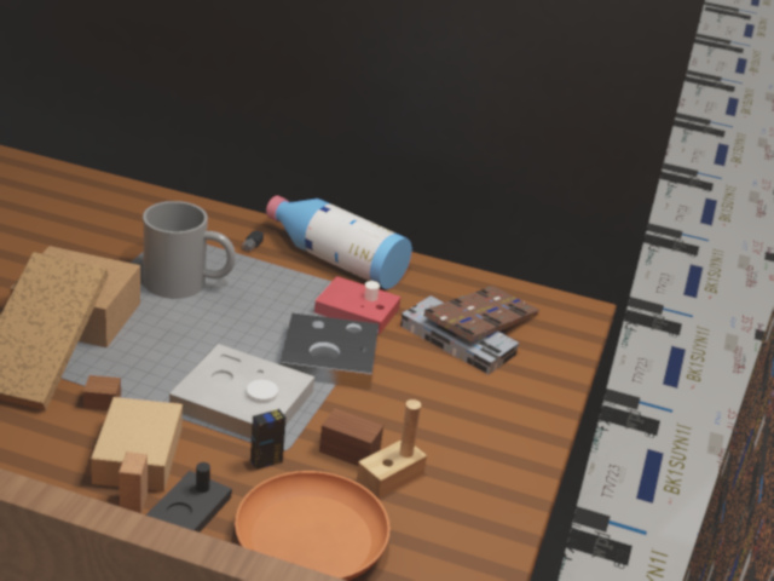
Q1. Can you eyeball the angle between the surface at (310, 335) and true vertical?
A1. 90°.

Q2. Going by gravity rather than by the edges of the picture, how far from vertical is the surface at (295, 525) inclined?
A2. 90°.

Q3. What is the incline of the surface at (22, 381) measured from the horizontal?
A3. 23°.

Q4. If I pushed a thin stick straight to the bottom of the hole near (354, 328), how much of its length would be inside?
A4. 0.4cm.

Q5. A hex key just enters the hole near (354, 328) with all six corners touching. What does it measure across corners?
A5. 1.7cm.

